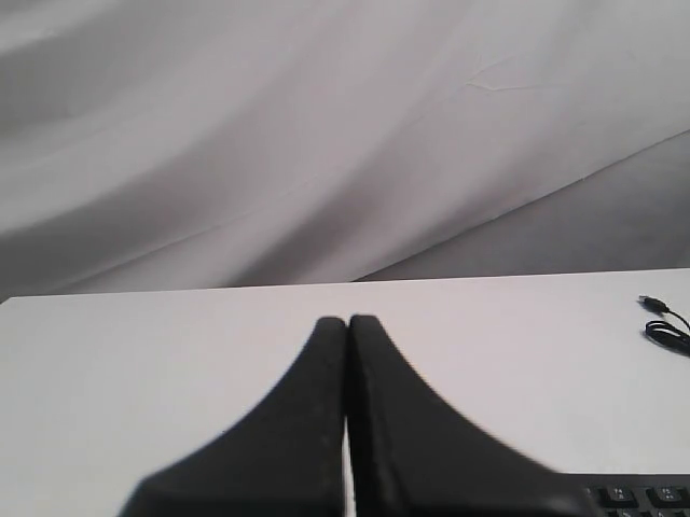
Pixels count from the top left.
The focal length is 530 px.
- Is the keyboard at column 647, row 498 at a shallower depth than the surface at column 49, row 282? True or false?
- true
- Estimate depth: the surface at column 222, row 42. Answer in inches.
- 24.8 inches
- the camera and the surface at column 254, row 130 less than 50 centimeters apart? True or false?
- false
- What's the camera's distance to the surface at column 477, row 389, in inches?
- 15.0 inches
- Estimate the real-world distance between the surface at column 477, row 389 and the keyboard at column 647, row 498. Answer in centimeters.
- 15.2 centimeters
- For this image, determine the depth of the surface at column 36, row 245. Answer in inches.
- 29.2 inches
